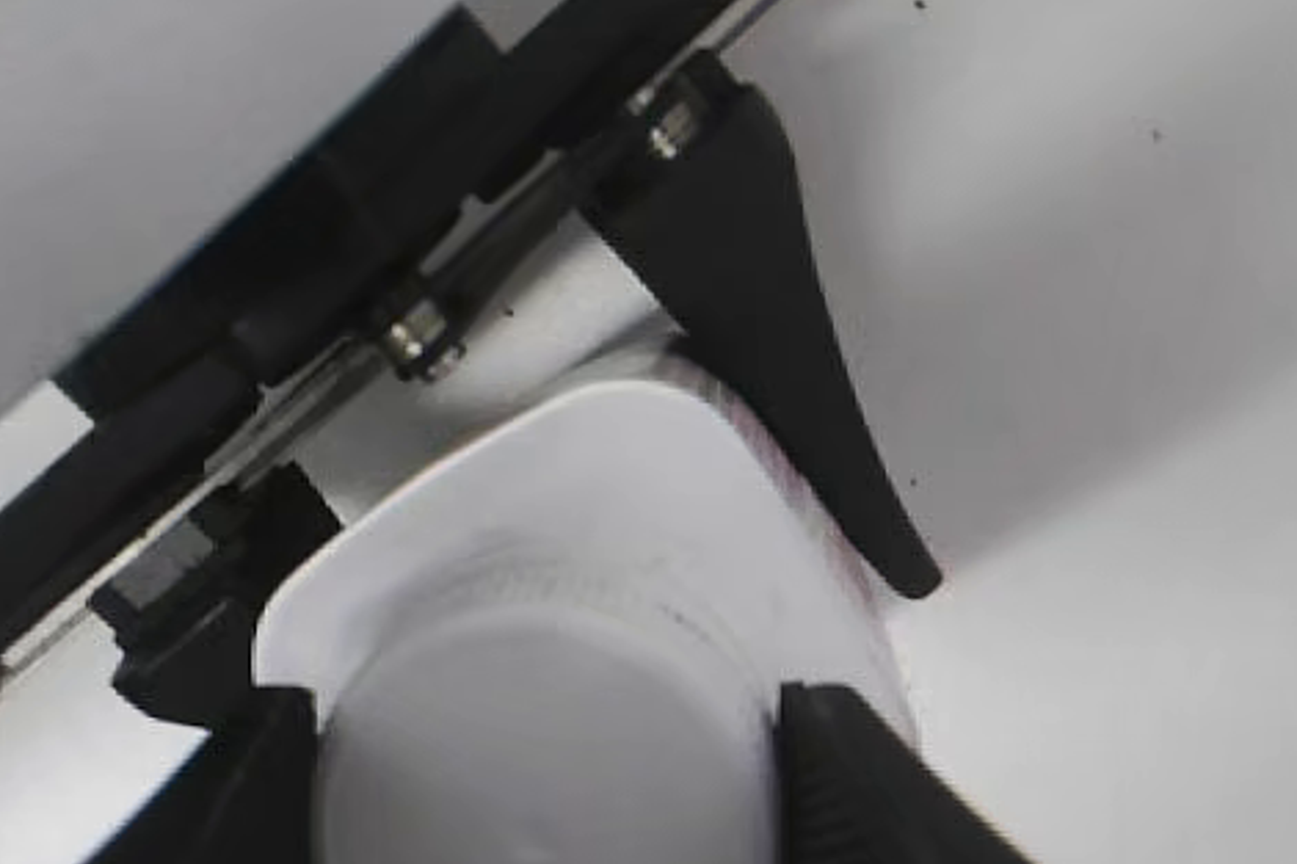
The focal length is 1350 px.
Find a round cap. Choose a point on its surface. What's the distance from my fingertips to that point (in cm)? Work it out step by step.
Where the fingertips would meet: at (551, 790), depth ≈ 12.1 cm
Round cap: at (536, 835), depth ≈ 10.3 cm
Forward = object depth − fingertip depth = 10.3 − 12.1 = -1.8 cm
Right of the fingertips ≈ -0.1 cm
Down from the fingertips ≈ 0.0 cm
Straight-line distance = √(forward² + right² + down²) = √((-1.8)² + (-0.1)² + 0.0²) = 1.8 cm
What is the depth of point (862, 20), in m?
0.20
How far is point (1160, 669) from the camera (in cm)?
21.4
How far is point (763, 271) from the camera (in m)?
0.16
